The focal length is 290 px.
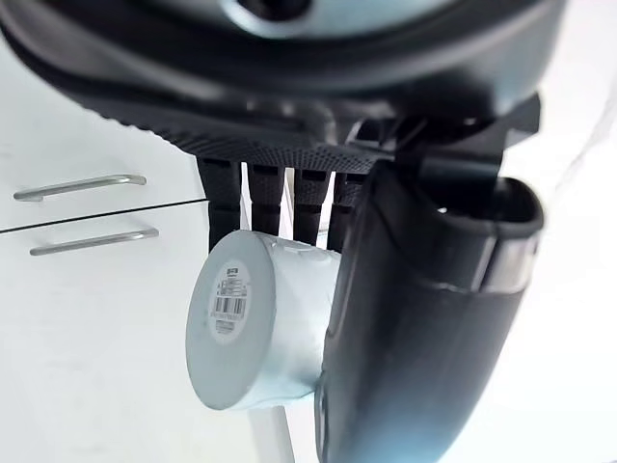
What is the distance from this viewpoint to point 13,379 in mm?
407

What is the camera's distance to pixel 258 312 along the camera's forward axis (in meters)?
0.08

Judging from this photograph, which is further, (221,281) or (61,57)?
(221,281)

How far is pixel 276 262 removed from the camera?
0.283ft

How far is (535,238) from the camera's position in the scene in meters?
0.04

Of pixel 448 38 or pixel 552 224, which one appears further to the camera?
pixel 552 224

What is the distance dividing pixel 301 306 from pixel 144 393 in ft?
1.48

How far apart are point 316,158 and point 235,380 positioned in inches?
2.69

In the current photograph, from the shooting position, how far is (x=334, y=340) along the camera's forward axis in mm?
65

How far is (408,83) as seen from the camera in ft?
0.14

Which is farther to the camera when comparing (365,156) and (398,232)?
(365,156)

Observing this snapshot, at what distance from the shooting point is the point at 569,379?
22.39 inches

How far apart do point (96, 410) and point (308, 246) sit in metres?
0.50

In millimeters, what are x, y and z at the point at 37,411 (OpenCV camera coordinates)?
(-413, 244, 414)

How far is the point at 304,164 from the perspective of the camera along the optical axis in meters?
0.09

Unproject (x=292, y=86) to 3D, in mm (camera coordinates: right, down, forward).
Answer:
(-5, -25, 46)

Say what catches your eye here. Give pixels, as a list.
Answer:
- cup (253,321)
